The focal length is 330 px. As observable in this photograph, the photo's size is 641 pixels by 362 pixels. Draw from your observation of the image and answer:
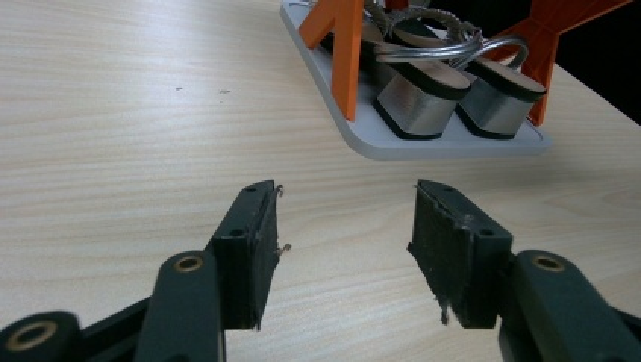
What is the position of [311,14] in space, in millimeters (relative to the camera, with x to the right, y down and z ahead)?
(-9, -156, 308)

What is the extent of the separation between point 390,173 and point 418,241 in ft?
0.509

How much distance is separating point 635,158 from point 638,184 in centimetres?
7.0

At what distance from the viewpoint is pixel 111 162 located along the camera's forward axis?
184mm

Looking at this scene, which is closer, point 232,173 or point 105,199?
point 105,199

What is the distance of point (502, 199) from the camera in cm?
27.2

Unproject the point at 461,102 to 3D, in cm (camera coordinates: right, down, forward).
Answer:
(13.5, -7.5, 31.4)

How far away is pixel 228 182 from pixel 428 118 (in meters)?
0.160

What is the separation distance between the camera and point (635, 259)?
0.271 meters

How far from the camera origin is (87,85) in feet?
0.714

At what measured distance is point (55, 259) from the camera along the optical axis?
0.143 m

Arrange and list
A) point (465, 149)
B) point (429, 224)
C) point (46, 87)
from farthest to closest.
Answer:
point (465, 149), point (46, 87), point (429, 224)

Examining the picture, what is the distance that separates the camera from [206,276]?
0.211 feet

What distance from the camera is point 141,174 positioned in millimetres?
184

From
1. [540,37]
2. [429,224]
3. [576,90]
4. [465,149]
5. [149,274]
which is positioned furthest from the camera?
[576,90]

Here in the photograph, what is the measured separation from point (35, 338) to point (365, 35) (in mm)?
357

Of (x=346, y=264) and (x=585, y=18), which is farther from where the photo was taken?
(x=585, y=18)

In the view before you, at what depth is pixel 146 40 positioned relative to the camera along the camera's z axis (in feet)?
0.894

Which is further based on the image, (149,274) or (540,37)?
(540,37)

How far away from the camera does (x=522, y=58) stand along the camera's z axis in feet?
1.029

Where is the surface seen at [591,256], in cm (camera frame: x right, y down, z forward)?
(21.3, 6.0, 25.6)

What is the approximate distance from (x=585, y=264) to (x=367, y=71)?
244mm

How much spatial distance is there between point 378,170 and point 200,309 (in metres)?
0.205
